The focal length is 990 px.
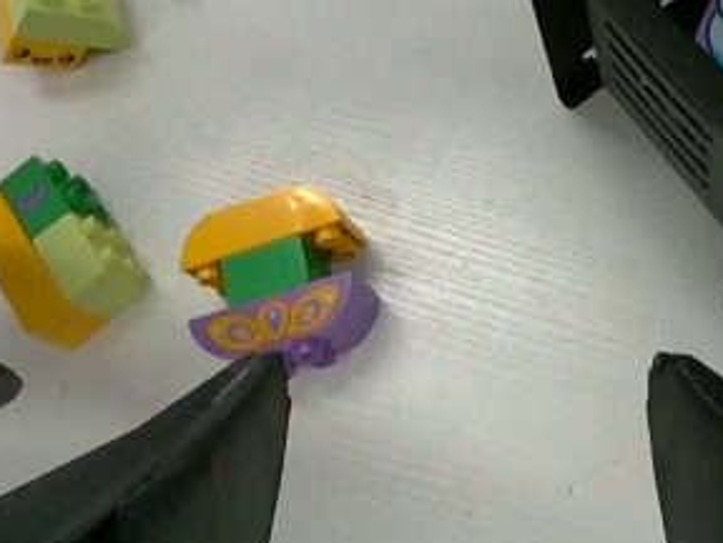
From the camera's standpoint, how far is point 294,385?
1.243 ft

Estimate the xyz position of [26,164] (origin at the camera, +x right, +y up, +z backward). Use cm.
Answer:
(-13.2, 4.3, -40.7)

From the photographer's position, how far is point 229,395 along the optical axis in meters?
0.127

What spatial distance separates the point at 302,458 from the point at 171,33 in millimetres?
198

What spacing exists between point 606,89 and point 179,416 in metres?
0.293

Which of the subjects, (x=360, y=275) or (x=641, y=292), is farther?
(x=360, y=275)

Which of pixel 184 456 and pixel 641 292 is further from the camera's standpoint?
pixel 641 292

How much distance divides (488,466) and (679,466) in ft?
0.753

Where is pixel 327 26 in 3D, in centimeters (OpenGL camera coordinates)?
(-1.4, 10.4, -42.0)

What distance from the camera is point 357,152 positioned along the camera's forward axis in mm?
399

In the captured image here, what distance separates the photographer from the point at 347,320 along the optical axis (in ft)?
1.163

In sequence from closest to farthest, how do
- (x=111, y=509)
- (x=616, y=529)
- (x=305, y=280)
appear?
(x=111, y=509)
(x=616, y=529)
(x=305, y=280)

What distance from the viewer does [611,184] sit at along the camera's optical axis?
36.3cm

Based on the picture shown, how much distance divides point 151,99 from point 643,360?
23.7 cm

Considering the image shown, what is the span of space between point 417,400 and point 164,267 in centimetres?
12.1

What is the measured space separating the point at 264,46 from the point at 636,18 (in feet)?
0.722

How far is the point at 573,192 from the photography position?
36.6cm

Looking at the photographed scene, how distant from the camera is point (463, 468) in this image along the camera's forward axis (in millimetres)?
351

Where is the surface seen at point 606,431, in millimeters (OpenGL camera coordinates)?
(85, -55, -339)

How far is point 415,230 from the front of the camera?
382mm

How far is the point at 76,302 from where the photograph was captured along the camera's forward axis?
1.270 feet

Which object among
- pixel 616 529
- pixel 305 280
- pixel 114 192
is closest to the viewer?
pixel 616 529

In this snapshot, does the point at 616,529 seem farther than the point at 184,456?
Yes
